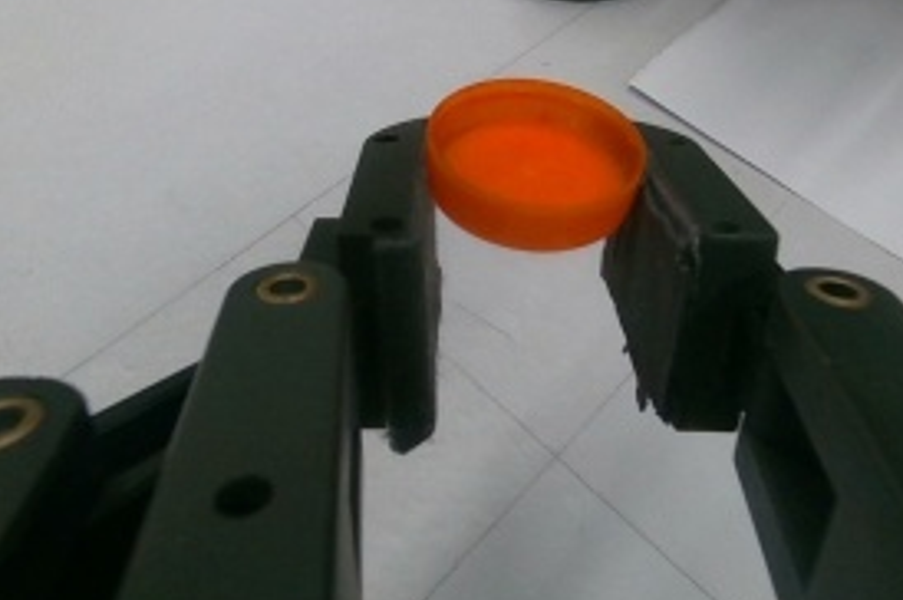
the small orange cap at <535, 153> width (real) (m): 0.03
